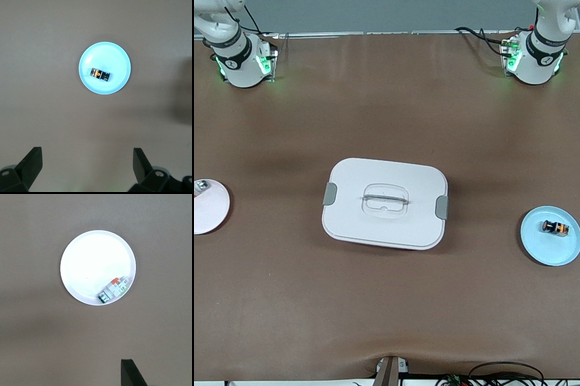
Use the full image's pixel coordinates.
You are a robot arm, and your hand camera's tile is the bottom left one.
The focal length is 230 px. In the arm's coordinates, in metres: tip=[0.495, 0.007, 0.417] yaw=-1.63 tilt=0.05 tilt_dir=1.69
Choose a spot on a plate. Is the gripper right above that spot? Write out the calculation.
Plate: at (91, 260)
Going straight down, the gripper lands at: (70, 284)
Error right in the picture ≈ 0.052 m
Error up in the picture ≈ 0.059 m
Picture right, in the arm's axes = (cos(yaw), sin(yaw)) = (cos(-1.63), sin(-1.63)) = (-0.059, -0.998)
Picture up, in the arm's axes = (-sin(yaw), cos(yaw)) = (0.998, -0.059)
Move = error right × picture right + error up × picture up = 0.052 × (-0.059, -0.998) + 0.059 × (0.998, -0.059) = (0.056, -0.055) m
Goal = tip + move = (0.495, 0.007) + (0.056, -0.055) = (0.551, -0.048) m
Distance to move = √(0.056² + (-0.055)²) = 0.078 m
Lined up (within 0.02 m)? 0.078 ≥ 0.02, so no
